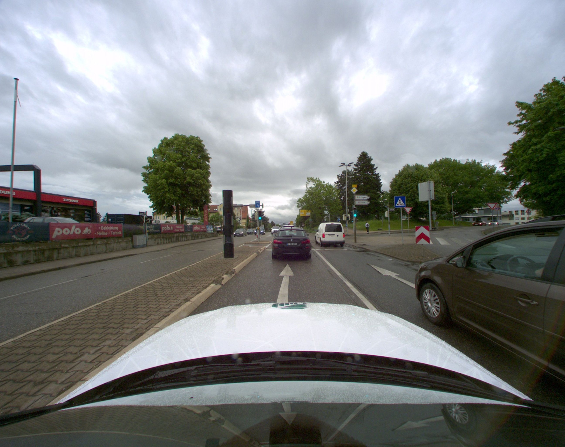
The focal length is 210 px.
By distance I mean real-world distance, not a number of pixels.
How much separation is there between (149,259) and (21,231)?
5.58 metres

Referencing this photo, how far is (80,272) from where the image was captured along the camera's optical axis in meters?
8.24

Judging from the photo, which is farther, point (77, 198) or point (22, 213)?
point (77, 198)

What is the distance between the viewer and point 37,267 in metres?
9.40

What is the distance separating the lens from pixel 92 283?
6263 mm

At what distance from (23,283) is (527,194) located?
153 ft

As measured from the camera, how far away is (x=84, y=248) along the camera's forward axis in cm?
1307

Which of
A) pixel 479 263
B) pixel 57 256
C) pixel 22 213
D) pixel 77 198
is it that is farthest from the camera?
pixel 77 198

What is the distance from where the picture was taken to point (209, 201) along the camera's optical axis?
1492 inches

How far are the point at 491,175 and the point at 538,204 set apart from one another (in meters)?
31.9

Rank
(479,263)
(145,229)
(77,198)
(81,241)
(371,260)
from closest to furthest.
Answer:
(479,263) → (371,260) → (81,241) → (145,229) → (77,198)

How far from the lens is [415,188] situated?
4644 cm

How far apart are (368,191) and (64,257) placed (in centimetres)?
5735

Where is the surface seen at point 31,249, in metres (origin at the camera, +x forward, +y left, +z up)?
(10.41, 12.55, -1.33)

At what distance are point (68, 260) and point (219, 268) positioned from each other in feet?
34.2

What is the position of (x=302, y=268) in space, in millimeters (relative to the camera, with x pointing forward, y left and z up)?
(7508, -566, -1616)

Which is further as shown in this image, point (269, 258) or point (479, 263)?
point (269, 258)

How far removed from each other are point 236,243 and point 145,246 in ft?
25.4

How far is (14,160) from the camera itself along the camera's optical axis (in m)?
10.5

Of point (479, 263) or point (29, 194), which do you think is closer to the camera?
point (479, 263)

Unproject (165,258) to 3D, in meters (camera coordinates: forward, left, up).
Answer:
(11.14, 6.39, -1.90)

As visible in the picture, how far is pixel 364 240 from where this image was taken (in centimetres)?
1882

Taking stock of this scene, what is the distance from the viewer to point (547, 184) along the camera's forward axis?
20.0 m
